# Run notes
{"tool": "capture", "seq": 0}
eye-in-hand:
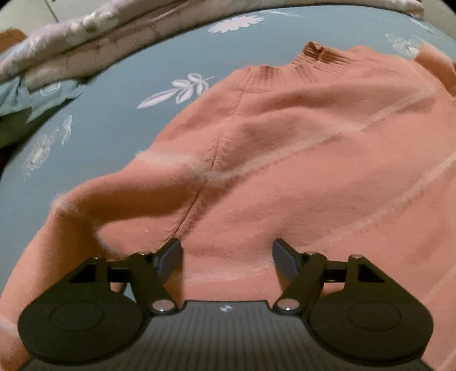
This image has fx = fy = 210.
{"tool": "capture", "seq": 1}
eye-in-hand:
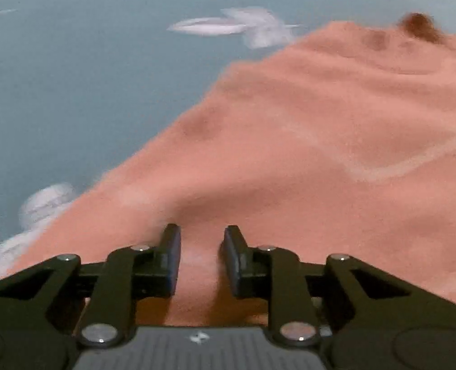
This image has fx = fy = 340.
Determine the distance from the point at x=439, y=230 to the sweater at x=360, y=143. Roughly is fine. around 73 millimetres
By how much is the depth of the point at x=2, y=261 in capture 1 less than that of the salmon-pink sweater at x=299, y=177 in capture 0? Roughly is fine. 32 millimetres
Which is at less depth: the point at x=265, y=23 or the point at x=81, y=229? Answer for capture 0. the point at x=81, y=229
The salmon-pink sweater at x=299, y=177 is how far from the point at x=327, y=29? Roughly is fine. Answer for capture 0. around 403 millimetres
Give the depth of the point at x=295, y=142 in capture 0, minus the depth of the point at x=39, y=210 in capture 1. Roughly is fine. 28 millimetres
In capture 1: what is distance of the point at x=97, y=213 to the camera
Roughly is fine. around 145 millimetres
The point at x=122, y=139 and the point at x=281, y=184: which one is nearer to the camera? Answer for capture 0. the point at x=281, y=184
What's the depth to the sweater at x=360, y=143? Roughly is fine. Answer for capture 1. around 192 millimetres
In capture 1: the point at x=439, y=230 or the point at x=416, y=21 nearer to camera the point at x=439, y=230
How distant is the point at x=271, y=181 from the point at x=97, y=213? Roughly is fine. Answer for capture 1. around 86 millimetres
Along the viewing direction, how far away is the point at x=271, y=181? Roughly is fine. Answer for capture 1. around 168 millimetres
